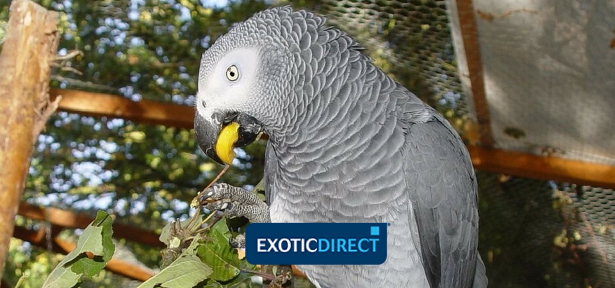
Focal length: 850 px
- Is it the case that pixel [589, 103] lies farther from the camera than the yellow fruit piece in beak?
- Yes.
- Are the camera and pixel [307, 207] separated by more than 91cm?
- No.
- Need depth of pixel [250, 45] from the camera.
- 37.0cm.
